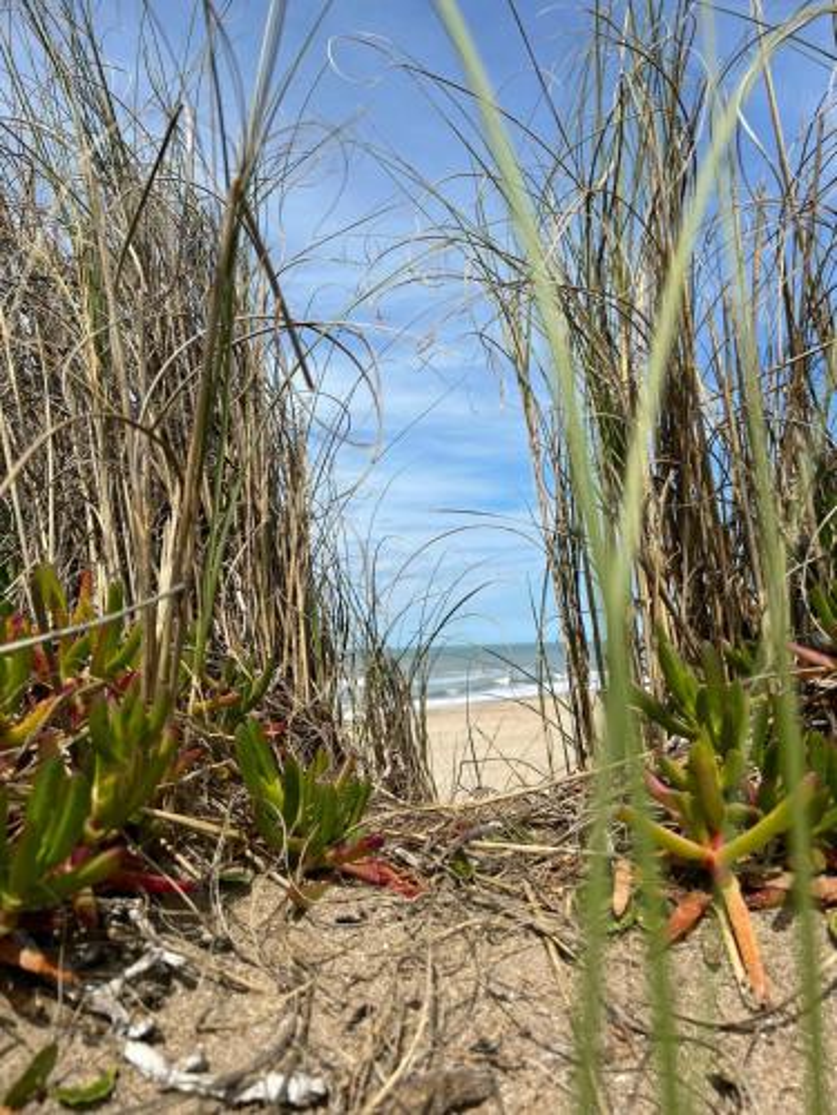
Of the point at [68, 188] and the green succulent leaf located at [677, 676], nearest the camera position is the green succulent leaf located at [677, 676].
The camera sees the point at [291, 618] at a depth of 1.5 m.
From the lens, the point at [166, 273] is about 1.5 m away.
The point at [286, 808] appears at a camera distance of 1.1 m.
From the point at [286, 808] to the green succulent leaf located at [677, 676] it is 0.3 m.
